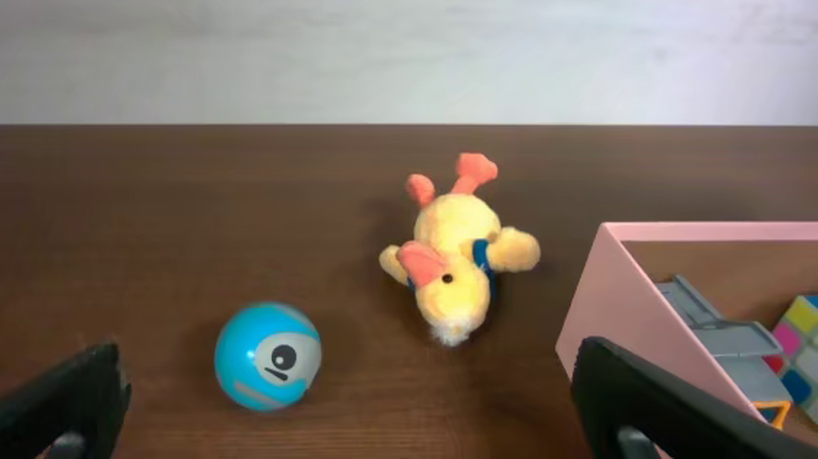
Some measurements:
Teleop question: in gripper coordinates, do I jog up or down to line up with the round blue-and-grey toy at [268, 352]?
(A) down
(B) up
A
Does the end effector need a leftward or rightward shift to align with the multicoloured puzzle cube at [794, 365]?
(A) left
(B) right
B
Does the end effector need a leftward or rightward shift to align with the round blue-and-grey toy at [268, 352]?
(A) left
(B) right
A
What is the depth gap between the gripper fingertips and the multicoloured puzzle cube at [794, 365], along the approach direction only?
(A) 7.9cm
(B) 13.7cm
B
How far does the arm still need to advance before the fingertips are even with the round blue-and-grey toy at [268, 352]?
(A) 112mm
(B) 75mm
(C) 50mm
A
